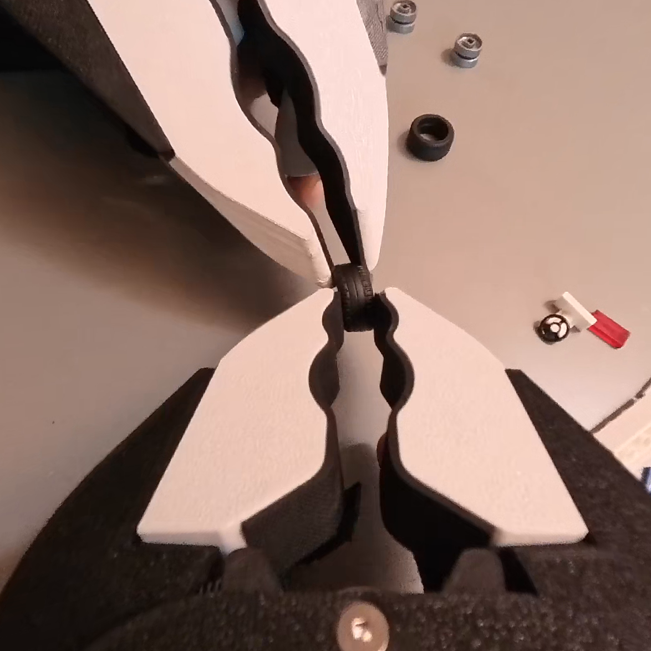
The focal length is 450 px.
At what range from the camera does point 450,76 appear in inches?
8.93

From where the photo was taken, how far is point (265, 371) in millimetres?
95

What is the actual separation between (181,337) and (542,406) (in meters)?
0.127

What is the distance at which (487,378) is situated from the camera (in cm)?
8.9

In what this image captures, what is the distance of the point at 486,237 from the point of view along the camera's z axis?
18.9 centimetres

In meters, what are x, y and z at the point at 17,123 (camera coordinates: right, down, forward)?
(-0.132, -0.089, 0.206)

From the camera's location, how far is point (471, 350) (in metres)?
0.098

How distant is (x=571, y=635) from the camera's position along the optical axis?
48 mm

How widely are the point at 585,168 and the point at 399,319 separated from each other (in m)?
0.164

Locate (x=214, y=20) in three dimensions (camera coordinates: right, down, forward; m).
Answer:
(-0.027, -0.077, 0.114)

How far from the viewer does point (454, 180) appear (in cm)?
20.0

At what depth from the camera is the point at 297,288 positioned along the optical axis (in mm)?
177

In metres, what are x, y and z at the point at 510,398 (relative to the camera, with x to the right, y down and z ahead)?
(0.036, 0.014, 0.084)

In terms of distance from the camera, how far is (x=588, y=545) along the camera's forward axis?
2.36 inches

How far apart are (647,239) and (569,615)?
0.198 metres
